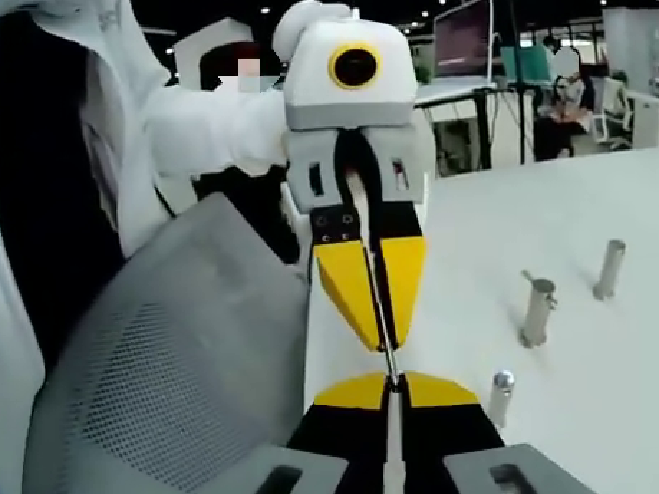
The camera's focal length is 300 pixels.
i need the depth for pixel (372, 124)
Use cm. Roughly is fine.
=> 17
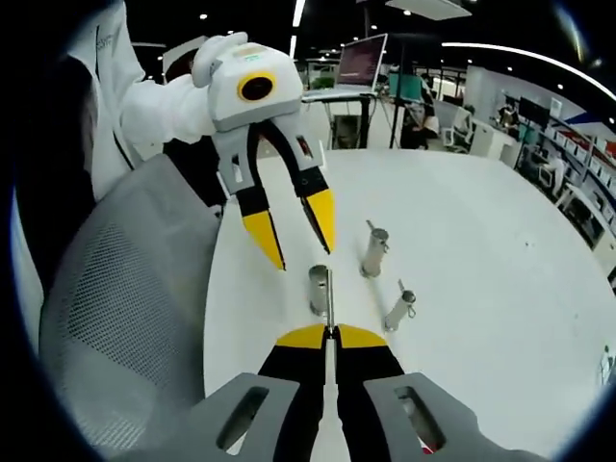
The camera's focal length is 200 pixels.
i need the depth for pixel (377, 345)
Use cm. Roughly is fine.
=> 8
